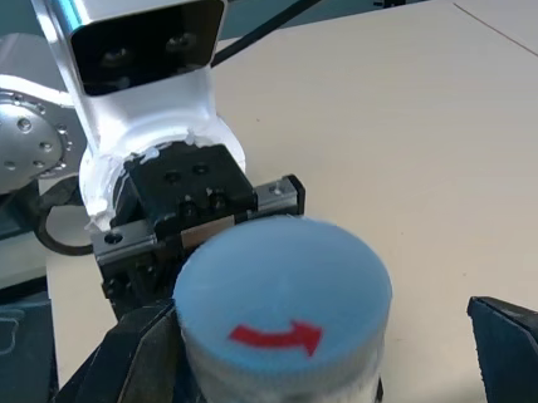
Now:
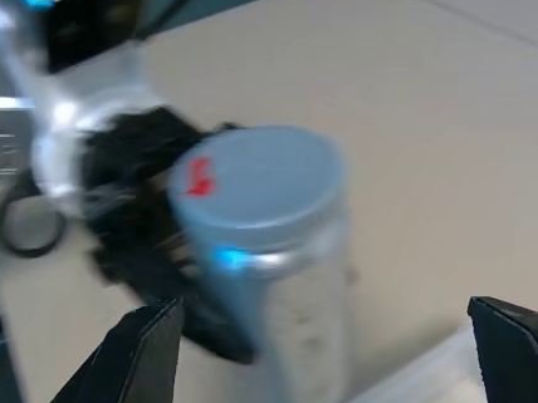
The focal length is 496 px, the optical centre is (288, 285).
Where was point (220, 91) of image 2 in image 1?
[286, 99]
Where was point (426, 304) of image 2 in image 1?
[465, 361]
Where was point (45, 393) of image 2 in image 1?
hidden
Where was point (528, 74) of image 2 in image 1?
out of view
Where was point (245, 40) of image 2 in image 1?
[319, 50]
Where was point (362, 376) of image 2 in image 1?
out of view
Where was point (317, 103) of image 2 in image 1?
[382, 127]
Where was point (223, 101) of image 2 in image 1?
[287, 110]
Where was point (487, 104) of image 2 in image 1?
out of view
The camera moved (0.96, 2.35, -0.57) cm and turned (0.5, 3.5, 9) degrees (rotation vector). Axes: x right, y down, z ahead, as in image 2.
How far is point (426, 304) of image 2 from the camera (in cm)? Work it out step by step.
In image 1: (465, 361)
Lens distortion: small
Without the rotation = (465, 361) rotated by (-0.5, -3.5, -9) degrees = (442, 338)
Disparity in y = 338 - 304 = 34 px
Pixels from centre = 338 - 285 = 53 px
Depth = (focal length × move down - pixels from centre × move ahead) / disparity = (496 × 2.35 - 53 × (-0.57)) / 34 = (1165.6 - (-30.21)) / 34 = 1195.81 / 34 = 35.2 cm
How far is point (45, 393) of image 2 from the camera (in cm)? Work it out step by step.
In image 1: hidden, so can't triangulate
Depth by eye ≈ 33.3 cm
